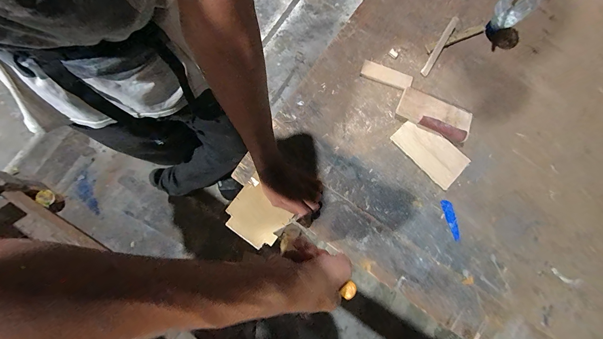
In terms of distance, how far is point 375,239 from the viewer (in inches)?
20.50

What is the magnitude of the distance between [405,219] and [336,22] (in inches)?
52.48

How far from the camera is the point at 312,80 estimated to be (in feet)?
1.927

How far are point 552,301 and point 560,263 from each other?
7.6 centimetres

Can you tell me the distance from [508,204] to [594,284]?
20.4 cm

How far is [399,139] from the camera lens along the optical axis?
55.7 cm

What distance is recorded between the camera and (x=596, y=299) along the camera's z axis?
0.502 meters

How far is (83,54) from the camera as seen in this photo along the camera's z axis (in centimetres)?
35.6

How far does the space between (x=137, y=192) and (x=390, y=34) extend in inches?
50.56

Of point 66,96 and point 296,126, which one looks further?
point 296,126

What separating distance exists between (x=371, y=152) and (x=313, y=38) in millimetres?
1149

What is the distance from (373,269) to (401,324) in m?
0.921

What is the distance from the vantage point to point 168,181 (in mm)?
1079

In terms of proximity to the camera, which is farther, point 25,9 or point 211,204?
point 211,204

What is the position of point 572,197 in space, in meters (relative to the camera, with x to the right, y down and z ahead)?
(0.560, 0.058, 0.552)

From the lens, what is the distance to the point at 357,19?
2.066 ft

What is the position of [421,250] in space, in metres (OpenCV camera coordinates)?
(0.231, 0.156, 0.517)

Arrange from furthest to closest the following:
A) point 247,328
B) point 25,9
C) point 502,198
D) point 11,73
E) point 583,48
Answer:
point 247,328
point 583,48
point 502,198
point 11,73
point 25,9

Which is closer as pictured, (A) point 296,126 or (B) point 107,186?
(A) point 296,126

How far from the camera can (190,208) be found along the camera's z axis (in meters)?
1.281

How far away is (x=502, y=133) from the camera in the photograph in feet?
1.870

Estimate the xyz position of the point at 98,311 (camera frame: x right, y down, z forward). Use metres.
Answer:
(-0.131, 0.092, 0.173)

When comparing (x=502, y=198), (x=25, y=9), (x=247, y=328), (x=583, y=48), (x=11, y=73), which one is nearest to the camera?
(x=25, y=9)
